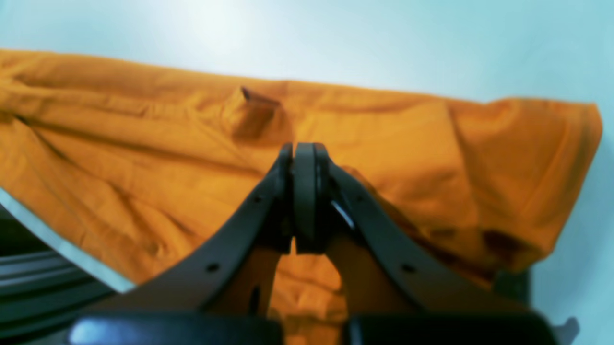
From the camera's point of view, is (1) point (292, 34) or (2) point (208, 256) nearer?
(2) point (208, 256)

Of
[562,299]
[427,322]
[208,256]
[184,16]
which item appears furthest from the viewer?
[184,16]

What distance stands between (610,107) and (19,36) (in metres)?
0.50

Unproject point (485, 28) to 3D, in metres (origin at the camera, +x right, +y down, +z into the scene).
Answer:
(0.113, -0.091, 0.165)

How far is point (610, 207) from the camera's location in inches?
5.58

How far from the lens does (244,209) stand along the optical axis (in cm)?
8.1

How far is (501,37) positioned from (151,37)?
26.7 cm

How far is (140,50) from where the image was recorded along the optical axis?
0.751ft

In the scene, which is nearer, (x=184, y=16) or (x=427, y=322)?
(x=427, y=322)

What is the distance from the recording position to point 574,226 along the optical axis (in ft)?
0.48

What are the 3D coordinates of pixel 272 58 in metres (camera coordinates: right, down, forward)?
(-0.027, -0.087, 0.199)

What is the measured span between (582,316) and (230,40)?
0.945ft

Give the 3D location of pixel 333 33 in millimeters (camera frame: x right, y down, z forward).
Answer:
(19, -100, 189)

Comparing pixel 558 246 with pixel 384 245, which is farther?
pixel 558 246

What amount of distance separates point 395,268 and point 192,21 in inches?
9.72

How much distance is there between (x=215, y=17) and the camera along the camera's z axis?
21.4 centimetres

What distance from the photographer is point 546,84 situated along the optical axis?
0.506ft

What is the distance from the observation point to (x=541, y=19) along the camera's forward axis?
158 mm

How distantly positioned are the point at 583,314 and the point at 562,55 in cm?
14.8

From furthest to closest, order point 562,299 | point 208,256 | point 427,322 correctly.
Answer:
point 562,299
point 208,256
point 427,322

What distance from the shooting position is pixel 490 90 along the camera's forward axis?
0.529ft

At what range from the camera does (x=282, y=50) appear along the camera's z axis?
0.20 meters

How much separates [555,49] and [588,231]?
107 millimetres
